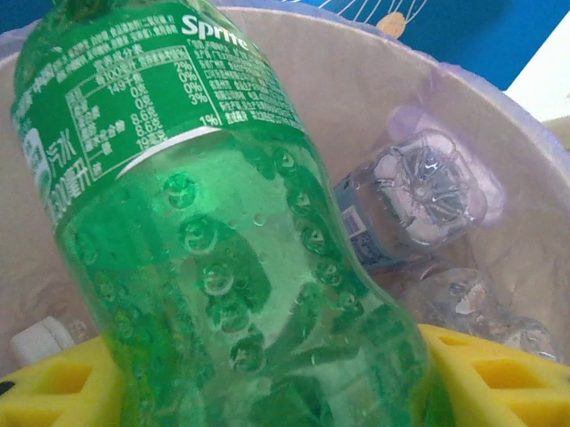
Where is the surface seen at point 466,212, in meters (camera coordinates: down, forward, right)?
(0.000, 0.177, 0.092)

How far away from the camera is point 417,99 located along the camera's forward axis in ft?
0.654

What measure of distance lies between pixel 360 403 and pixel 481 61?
0.502 m

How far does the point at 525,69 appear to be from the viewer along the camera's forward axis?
0.474 metres

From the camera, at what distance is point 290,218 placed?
3.03 inches

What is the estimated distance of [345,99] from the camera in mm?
226

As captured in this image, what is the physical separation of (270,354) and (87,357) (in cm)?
4.0

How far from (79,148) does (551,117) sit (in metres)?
0.718

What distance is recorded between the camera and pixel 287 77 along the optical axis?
0.226m

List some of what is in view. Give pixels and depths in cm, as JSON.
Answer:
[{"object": "bag-lined bin", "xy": [374, 80], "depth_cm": 20.9}, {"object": "green bottle", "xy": [206, 268], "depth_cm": 6.8}]

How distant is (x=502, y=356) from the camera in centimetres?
7.1

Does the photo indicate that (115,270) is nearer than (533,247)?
Yes

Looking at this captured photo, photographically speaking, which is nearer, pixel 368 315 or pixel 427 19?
pixel 368 315

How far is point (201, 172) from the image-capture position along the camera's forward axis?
0.239 ft

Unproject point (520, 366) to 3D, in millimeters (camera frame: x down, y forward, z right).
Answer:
(31, 69, 47)

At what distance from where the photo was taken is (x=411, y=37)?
1.283ft

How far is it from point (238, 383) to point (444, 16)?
43.8 centimetres

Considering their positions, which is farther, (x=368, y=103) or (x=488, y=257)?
(x=368, y=103)
